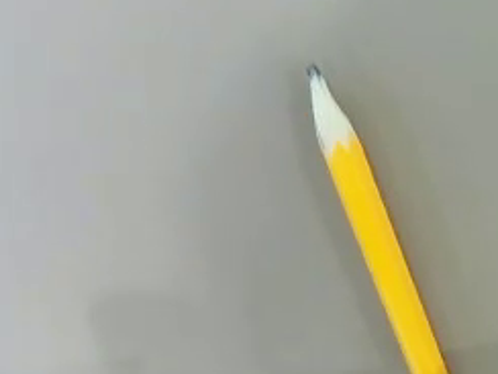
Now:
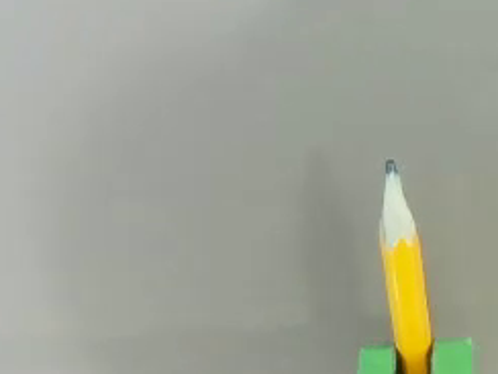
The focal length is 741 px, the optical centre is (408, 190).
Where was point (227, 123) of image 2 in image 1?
[330, 63]
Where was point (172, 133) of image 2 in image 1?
[273, 83]
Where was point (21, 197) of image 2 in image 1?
[125, 175]
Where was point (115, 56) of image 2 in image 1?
[201, 11]
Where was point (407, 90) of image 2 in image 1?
out of view
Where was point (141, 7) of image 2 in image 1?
out of view
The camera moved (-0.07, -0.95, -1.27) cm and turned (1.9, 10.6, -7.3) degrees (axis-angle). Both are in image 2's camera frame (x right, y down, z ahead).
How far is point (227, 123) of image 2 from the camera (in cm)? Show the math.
Match in image 1: (330, 63)
Lens distortion: small
Without the rotation = (330, 63) rotated by (-1.9, -10.6, 7.3) degrees = (204, 66)
Parallax in y = 66 - 123 = -57 px
Pixels from centre = 66 - 190 = -124 px
Depth = (focal length · move down - pixels from centre · move ahead) / parallax = (741 · (-0.95) - (-124) · (-1.27)) / (-57) = (-703.95 - 157.48) / (-57) = -861.43 / (-57) = 15.1 cm
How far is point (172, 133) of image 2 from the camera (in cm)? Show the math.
Match in image 1: (273, 83)
Lens distortion: too large to triangulate
Depth ≈ 15.0 cm
